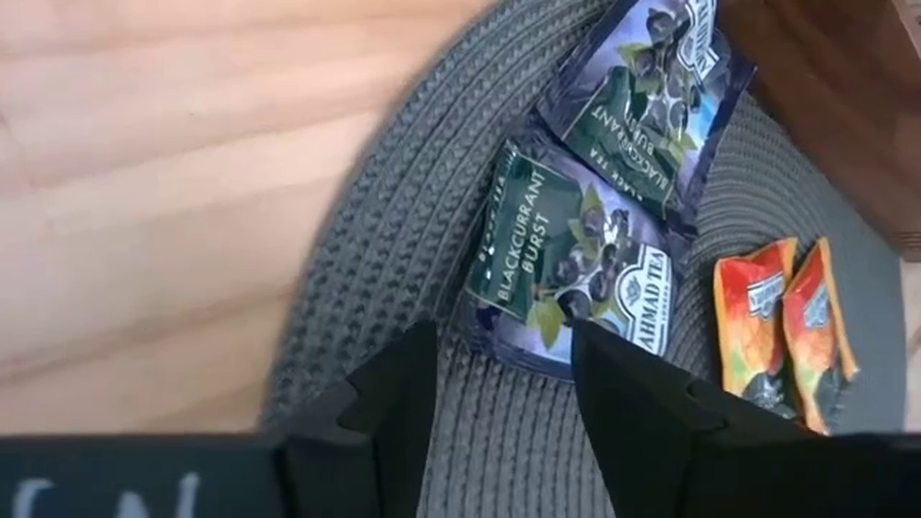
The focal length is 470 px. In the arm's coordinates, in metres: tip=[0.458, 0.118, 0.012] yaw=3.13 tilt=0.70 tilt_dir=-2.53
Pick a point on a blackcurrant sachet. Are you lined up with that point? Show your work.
Blackcurrant sachet: pixel (567, 259)
Where the gripper would land if lowered straight down: (496, 342)
Offset right in the picture ≈ 0.021 m
Offset up in the picture ≈ 0.020 m
Picture right, in the arm's axes = (cos(yaw), sin(yaw)) = (cos(3.13), sin(3.13)) = (-1.000, 0.012)
Picture up, in the arm's axes = (-sin(yaw), cos(yaw)) = (-0.012, -1.000)
Move = offset right · picture right + offset up · picture up = 0.021 · (-1.000, 0.012) + 0.020 · (-0.012, -1.000) = (-0.021, -0.020) m
Target = tip + move = (0.458, 0.118) + (-0.021, -0.020) = (0.437, 0.098) m
Distance to move = √((-0.021)² + (-0.020)²) = 0.029 m
Lined up (within 0.02 m)? 0.029 ≥ 0.02, so no
